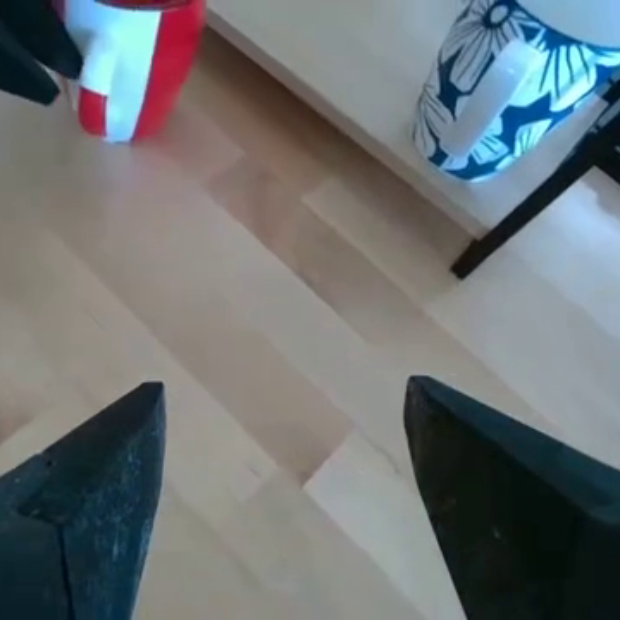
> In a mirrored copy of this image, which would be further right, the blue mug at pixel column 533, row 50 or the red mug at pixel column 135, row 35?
The red mug.
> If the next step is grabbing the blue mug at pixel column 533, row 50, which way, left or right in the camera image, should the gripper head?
Right.
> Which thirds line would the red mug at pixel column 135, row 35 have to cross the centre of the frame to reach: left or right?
Right.
